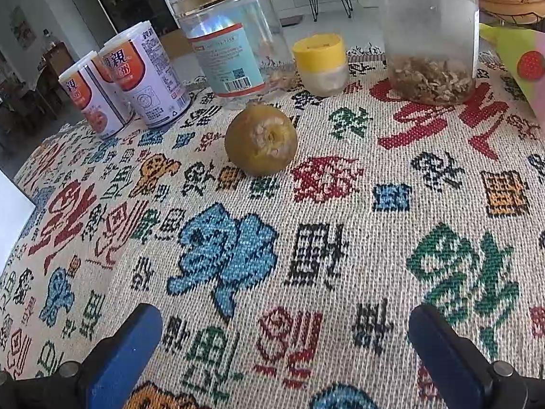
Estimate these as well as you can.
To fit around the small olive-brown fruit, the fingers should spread 5 cm.
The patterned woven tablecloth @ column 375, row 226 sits 16 cm from the camera.
